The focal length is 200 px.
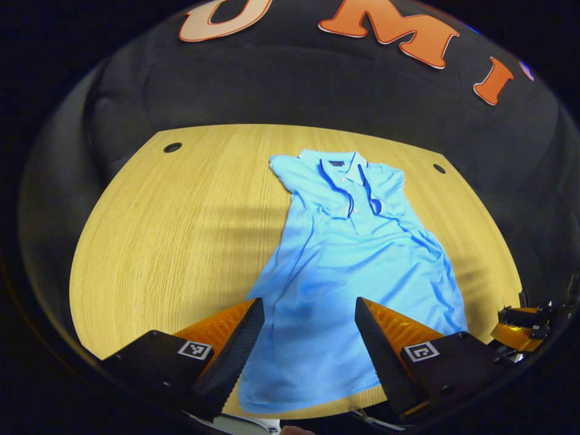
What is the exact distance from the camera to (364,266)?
0.871ft

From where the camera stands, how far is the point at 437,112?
40.3cm

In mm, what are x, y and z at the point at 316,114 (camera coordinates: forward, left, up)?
(503, -72, 353)

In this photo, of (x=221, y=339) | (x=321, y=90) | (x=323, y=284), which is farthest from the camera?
(x=321, y=90)

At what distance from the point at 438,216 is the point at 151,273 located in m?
0.585

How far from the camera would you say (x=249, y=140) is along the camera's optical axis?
1.578ft

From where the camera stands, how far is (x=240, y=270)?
25.6 centimetres

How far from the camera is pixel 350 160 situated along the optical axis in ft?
1.456

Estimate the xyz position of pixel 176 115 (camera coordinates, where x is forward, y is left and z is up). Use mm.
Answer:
(462, 382, 374)

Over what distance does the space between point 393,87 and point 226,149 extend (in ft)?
1.658

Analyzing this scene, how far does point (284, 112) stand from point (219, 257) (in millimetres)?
486

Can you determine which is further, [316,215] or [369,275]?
[316,215]

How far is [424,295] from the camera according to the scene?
231 millimetres

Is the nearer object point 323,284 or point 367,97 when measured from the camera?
point 323,284

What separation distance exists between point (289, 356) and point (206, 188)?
350mm

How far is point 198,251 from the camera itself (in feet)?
0.881

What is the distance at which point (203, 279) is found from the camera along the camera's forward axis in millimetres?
242

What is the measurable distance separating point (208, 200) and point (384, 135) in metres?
0.593

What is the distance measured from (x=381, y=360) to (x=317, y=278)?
7.26 inches

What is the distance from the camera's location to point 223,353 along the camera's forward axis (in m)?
0.069

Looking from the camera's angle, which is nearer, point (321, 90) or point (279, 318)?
point (279, 318)

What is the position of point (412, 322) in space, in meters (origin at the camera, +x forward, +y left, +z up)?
(0.087, -0.075, -0.076)

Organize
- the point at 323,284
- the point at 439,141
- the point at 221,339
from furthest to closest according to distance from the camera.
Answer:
the point at 439,141 > the point at 323,284 > the point at 221,339
